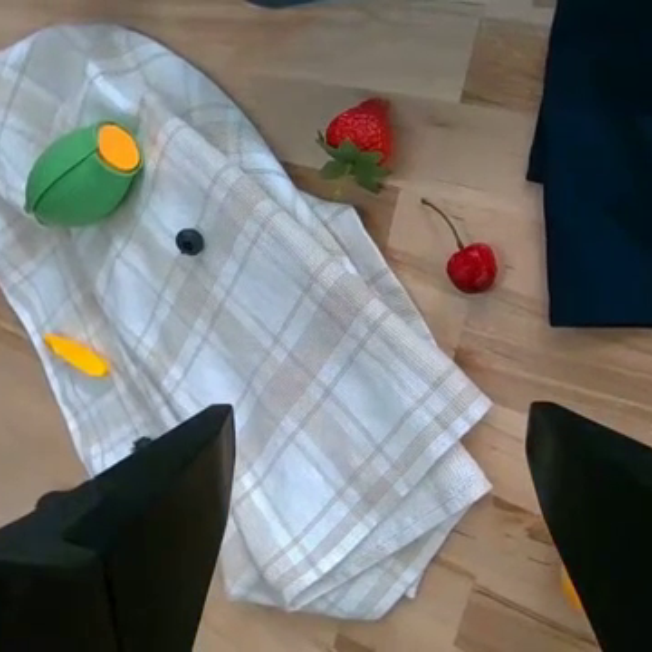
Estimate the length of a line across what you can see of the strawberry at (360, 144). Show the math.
Actual size ~ 3.4 cm
Opposite edges: (321, 144), (392, 144)
Size in the image = 392 - 321 = 71 px
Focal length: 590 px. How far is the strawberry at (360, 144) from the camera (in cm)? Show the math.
Depth = focal length * actual size / size in the image = 590 * 3.4 / 71 = 28.3 cm
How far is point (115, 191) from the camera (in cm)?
33.8
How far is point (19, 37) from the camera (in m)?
0.429
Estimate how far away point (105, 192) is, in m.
0.336
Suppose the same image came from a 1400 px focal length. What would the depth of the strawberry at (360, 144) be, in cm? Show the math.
Depth = focal length * actual size / size in the image = 1400 * 3.4 / 71 = 67.0 cm
